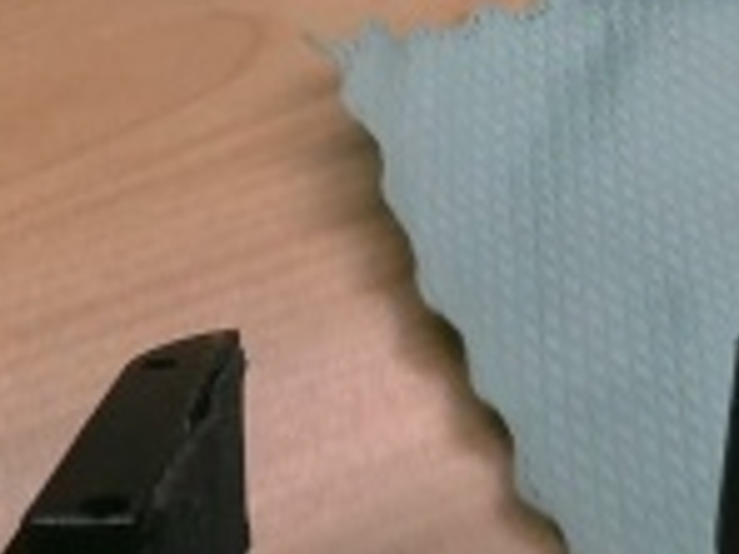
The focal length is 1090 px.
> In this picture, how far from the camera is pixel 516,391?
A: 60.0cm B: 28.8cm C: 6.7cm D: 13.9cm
D
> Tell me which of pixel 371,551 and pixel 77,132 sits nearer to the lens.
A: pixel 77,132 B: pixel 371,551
B
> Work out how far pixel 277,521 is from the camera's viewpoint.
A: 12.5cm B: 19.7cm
A
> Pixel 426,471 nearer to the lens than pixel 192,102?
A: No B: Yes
B
